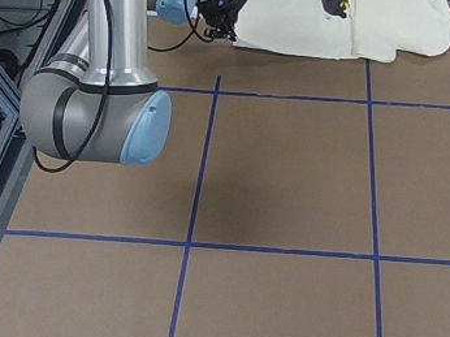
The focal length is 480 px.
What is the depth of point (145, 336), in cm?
92.2
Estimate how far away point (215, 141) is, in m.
1.17
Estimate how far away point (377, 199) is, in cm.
108.5
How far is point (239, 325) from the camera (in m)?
0.93
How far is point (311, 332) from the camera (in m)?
0.93
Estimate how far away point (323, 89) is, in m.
1.26
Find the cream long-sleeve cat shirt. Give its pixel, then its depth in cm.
(311, 1), 145.3 cm
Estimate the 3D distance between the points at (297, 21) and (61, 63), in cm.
76.0
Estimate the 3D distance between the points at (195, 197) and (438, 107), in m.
0.65
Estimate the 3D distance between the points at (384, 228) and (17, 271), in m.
0.77
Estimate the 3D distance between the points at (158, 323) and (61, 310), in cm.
19.5
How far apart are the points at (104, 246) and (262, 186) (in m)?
0.36
